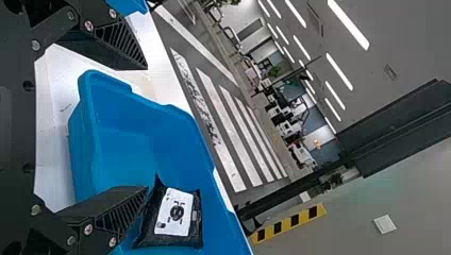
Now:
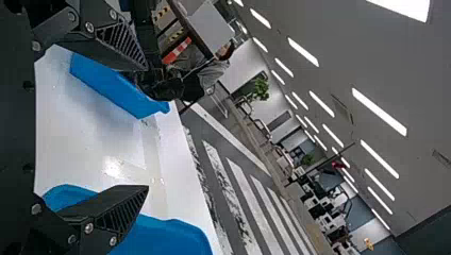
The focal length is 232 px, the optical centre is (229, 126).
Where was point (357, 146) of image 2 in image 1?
[323, 59]
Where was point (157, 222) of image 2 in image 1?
[157, 106]
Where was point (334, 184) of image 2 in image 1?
[296, 95]
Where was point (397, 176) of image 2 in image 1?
[351, 89]
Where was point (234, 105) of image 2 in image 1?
[202, 10]
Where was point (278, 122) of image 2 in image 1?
[249, 31]
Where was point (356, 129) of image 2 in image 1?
[325, 41]
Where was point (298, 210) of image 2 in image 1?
[261, 118]
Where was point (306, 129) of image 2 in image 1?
[277, 39]
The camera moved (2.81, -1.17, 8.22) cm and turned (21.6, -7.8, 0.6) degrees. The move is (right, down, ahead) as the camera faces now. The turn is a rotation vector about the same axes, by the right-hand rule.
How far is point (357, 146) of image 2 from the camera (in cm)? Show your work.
In image 1: (323, 59)
Lens distortion: small
Without the rotation = (323, 59) rotated by (-21.6, 7.8, -0.6) degrees = (358, 146)
Parallax in x = 358 - 357 = 1 px, too small to triangulate
Depth ≈ 672.7 cm
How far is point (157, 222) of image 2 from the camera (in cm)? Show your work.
In image 1: (157, 106)
Lens distortion: small
Without the rotation = (157, 106) rotated by (-21.6, 7.8, -0.6) degrees = (189, 195)
Parallax in x = 189 - 157 = 32 px
Pixels from centre = 189 - 229 = -40 px
Depth = (focal length * move right - pixels from centre * move ahead) / parallax = (232 * 2.81 - (-40) * 8.22) / 32 = (651.92 - (-328.8)) / 32 = 980.72 / 32 = 30.6 cm
